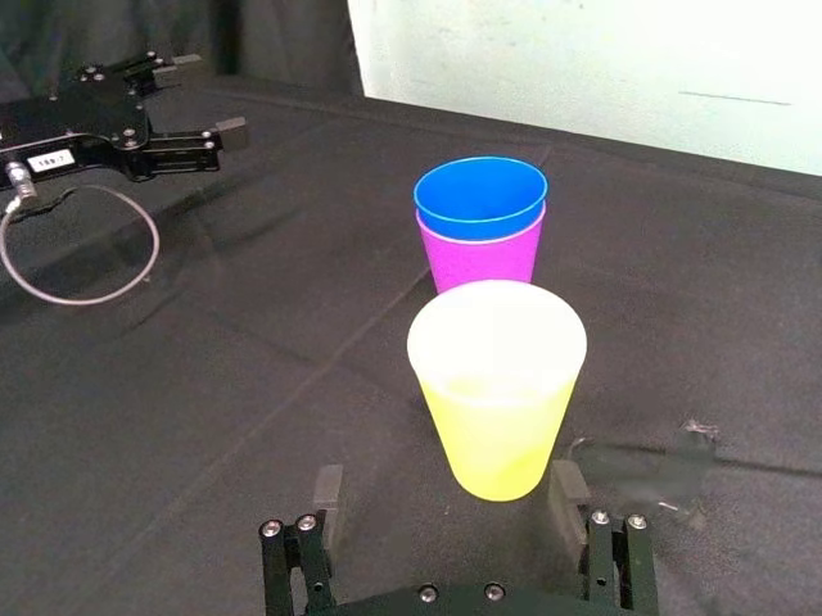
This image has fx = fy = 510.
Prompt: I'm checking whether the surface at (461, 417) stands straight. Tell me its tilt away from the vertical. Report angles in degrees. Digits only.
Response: 8

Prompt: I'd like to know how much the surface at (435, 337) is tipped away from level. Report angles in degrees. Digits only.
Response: 68

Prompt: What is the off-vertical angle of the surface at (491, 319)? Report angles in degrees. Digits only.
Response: 13

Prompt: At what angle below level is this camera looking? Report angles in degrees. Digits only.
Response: 41

